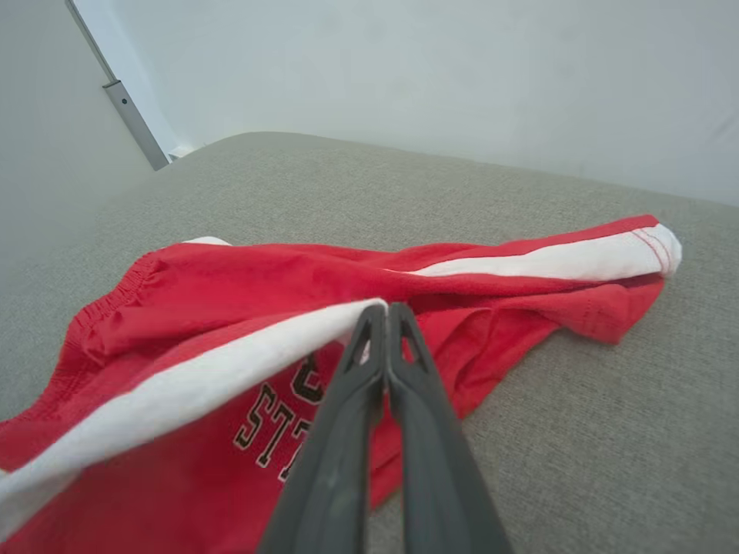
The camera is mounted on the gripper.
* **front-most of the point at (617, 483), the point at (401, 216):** The point at (617, 483)
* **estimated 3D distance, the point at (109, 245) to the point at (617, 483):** 30 centimetres
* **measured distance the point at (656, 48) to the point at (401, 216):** 28 centimetres
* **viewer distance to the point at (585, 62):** 34 centimetres
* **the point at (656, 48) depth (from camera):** 30 centimetres
